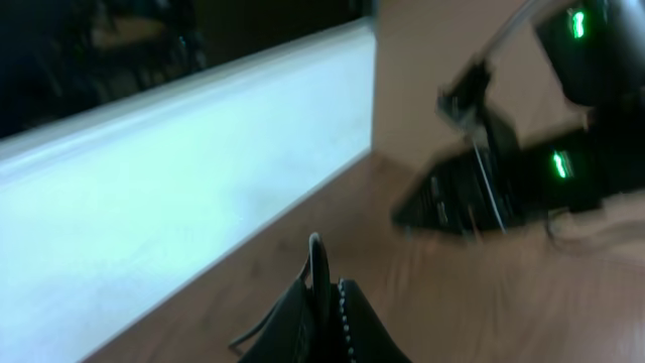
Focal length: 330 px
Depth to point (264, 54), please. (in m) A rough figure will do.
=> 0.66 metres
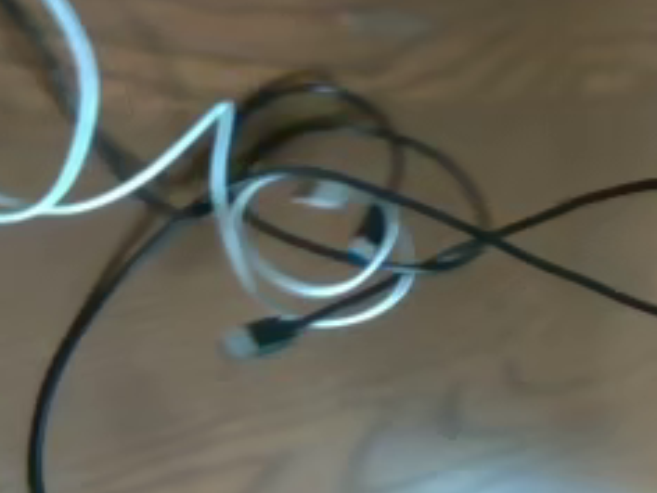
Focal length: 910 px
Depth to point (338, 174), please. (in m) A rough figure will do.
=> 0.50 metres
